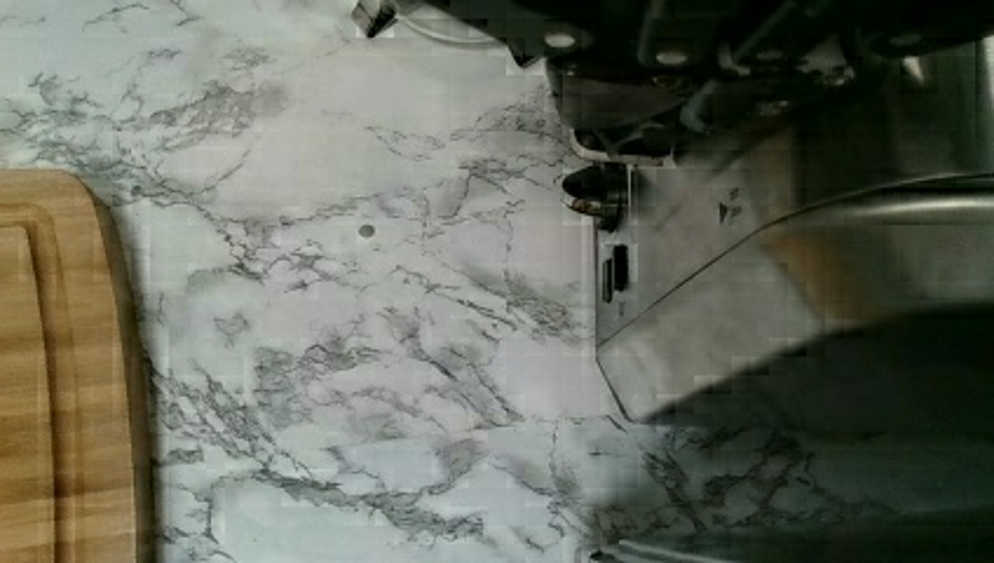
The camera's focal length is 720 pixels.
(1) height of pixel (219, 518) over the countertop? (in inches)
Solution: 0.0 inches.
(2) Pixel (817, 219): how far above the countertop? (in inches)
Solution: 6.5 inches.
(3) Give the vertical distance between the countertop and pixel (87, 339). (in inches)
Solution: 0.7 inches.
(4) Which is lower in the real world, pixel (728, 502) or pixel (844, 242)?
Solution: Pixel (728, 502).
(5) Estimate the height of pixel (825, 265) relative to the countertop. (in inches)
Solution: 6.3 inches.
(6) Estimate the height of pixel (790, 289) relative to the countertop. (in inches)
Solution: 5.9 inches.
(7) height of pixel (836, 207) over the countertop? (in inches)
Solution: 6.6 inches.
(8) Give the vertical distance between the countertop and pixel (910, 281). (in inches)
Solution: 6.7 inches.
